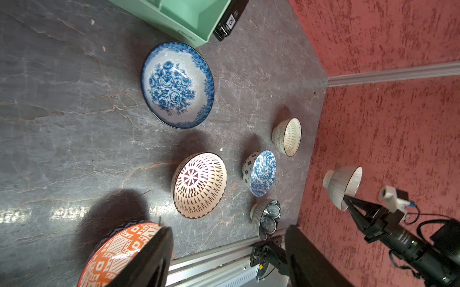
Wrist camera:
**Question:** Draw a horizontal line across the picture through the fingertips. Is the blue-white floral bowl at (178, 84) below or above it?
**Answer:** The blue-white floral bowl at (178, 84) appears above the fingertips in the picture.

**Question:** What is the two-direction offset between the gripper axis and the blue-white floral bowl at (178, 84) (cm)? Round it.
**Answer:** You'd move 9 centimetres to the left and 4 centimetres up.

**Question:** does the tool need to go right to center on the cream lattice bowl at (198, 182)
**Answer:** no

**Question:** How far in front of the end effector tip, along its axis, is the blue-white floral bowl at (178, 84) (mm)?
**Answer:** Around 236 millimetres to go.

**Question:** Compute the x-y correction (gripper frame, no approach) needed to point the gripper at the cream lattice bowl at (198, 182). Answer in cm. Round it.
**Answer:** Aligning the claw with the cream lattice bowl at (198, 182) in the gripper's frame takes 6 centimetres to the left and 13 centimetres down.

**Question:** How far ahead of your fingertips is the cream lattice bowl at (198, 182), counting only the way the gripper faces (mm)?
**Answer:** 201 millimetres from the fingertips.

